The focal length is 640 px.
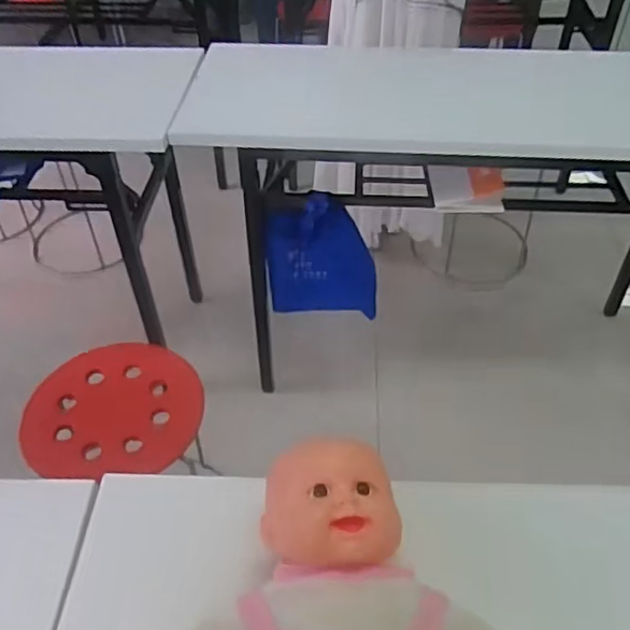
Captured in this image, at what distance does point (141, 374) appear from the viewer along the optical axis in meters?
1.160

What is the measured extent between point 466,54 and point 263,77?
478 millimetres

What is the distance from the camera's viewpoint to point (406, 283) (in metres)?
2.146

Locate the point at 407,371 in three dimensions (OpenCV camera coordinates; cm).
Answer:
(32.0, 19.4, 218.9)

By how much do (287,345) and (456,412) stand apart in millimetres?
618

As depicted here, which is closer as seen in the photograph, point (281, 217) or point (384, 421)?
point (281, 217)

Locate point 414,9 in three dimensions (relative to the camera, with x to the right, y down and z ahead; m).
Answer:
(0.241, -0.742, 1.542)

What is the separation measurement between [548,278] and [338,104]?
936 mm

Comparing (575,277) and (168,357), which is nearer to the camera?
(168,357)

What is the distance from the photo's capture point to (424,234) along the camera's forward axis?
2.007 meters

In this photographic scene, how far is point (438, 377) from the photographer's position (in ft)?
7.089

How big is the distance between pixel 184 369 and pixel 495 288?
4.298 ft

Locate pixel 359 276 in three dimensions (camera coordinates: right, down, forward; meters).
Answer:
(0.096, -0.082, 1.374)

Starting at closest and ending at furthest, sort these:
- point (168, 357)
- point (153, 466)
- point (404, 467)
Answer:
point (153, 466) < point (168, 357) < point (404, 467)

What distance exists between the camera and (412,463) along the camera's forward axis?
2.188 m

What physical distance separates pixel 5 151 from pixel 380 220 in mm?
1110

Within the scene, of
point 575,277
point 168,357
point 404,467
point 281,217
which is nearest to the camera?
point 168,357

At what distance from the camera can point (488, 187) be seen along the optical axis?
126.7cm

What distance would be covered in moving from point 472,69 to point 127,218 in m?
0.871

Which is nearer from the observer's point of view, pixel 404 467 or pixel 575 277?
pixel 575 277

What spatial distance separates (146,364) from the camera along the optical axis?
3.835 feet

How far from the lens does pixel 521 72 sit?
4.768 ft

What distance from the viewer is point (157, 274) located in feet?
6.122
